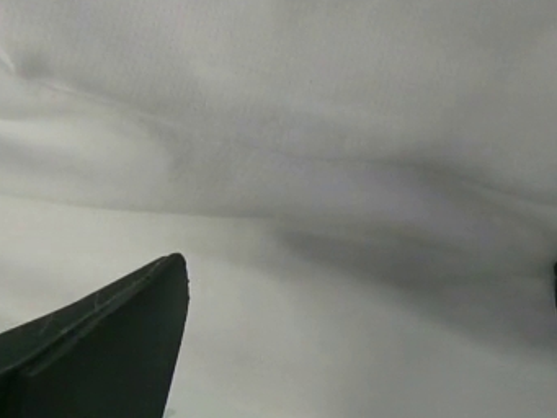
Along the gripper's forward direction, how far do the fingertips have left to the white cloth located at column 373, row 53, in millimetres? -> 34 mm
